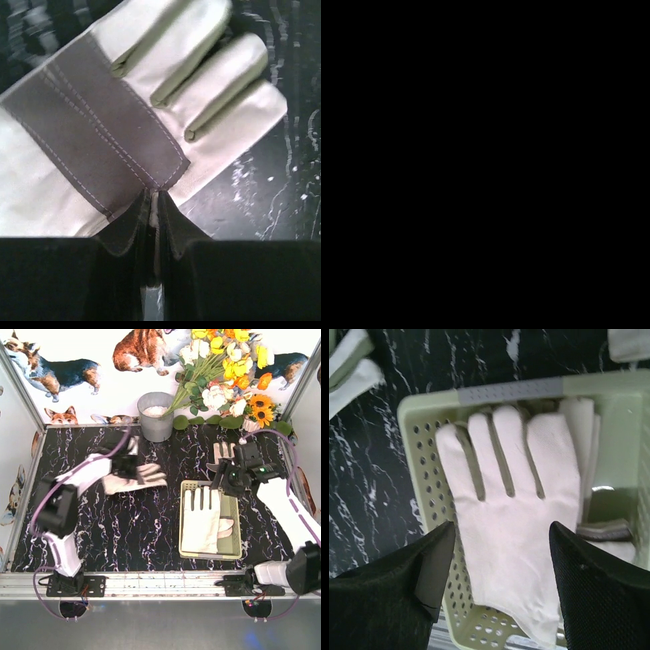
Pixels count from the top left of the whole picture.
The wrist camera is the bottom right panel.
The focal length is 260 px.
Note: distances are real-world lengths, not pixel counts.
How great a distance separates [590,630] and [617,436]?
20.5cm

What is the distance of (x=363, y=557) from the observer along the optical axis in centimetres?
48.8

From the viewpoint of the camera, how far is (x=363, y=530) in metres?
0.458

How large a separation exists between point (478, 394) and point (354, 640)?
175 millimetres

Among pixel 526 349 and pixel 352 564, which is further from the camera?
pixel 352 564

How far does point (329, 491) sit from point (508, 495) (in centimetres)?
35.2

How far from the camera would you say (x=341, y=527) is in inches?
19.01

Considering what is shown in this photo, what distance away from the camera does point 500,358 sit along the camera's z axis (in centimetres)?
26.2

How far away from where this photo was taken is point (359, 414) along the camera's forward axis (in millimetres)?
368

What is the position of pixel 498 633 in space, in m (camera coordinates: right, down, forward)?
(0.011, 0.180, 0.324)

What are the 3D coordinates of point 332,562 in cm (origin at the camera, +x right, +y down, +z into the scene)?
(-31.4, 14.7, 54.1)

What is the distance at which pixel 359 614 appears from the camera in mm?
54

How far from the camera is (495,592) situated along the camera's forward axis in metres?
0.320

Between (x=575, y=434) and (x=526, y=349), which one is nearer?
(x=575, y=434)

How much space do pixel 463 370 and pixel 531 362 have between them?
7.6 centimetres

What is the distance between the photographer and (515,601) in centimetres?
30.1

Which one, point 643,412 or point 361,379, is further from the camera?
point 361,379
